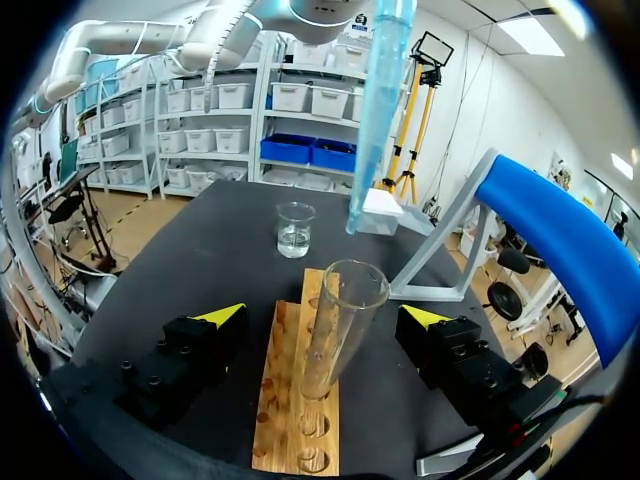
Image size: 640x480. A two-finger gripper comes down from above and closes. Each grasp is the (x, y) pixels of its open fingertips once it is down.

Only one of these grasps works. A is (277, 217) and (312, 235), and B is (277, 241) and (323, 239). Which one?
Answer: A

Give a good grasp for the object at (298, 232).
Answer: [[270, 223], [318, 228]]

